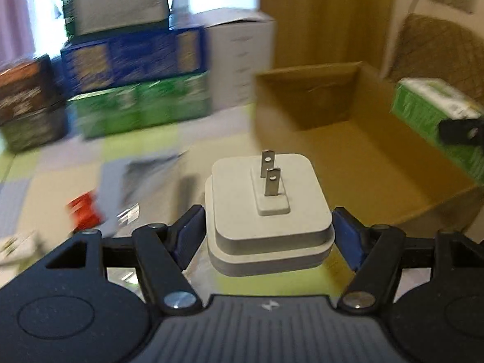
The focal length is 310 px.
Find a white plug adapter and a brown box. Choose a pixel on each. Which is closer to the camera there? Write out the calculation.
White plug adapter: pixel (268, 214), depth ≈ 13.0 cm
Brown box: pixel (329, 112), depth ≈ 58.3 cm
Compare the depths: 13.0 < 58.3
Closer to the camera: white plug adapter
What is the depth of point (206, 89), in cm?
58.2
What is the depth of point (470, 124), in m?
0.150
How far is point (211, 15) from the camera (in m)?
0.594
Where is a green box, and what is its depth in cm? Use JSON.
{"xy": [423, 101], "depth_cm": 20.6}
